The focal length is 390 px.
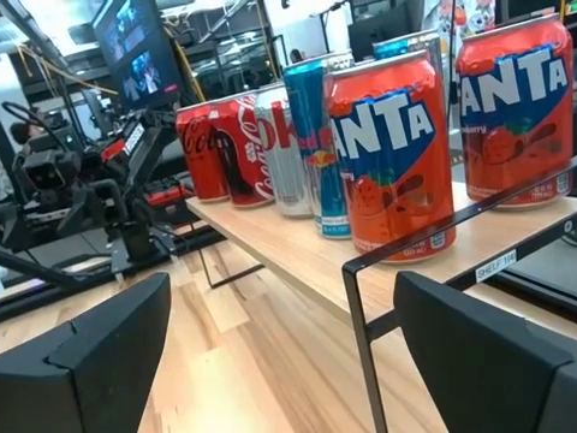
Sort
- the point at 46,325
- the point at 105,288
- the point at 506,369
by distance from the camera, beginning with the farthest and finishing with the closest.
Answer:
the point at 105,288
the point at 46,325
the point at 506,369

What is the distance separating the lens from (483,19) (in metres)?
5.25

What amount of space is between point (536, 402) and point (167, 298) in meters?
0.08

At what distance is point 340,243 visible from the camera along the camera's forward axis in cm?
30.7

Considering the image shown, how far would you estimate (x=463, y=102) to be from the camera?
286 mm

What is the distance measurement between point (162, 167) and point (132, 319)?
44.29 inches

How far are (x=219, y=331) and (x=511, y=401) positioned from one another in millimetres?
449

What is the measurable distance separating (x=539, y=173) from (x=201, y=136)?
33.6 cm

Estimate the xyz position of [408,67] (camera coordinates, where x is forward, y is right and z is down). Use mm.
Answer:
(216, 63, -80)

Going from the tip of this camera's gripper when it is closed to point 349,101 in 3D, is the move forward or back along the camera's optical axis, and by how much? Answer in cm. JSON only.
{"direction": "forward", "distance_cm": 11.4}

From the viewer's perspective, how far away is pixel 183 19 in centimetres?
472.1

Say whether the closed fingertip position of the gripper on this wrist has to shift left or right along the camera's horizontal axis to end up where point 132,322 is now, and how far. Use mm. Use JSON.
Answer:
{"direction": "left", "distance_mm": 31}

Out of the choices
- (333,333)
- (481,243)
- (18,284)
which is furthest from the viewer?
(18,284)

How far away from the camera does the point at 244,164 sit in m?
0.42

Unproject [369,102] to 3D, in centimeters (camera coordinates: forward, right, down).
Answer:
(21.6, 4.3, -6.1)

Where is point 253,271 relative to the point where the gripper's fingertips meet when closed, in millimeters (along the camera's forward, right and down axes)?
(515, -58, 69)

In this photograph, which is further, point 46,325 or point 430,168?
point 46,325

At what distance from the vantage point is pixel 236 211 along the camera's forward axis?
44.8 cm

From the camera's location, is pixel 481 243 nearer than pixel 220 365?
Yes

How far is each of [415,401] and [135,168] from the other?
0.62 meters

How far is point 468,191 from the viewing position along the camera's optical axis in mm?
318

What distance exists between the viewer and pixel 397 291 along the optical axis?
11.0 cm

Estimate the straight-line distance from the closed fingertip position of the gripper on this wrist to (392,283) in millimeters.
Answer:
143

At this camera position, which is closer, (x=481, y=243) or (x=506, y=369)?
(x=506, y=369)

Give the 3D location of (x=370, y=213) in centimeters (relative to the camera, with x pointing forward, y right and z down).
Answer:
(24.5, 5.0, -0.2)

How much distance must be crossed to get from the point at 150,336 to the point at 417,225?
0.19m

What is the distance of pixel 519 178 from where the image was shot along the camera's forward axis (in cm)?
27.8
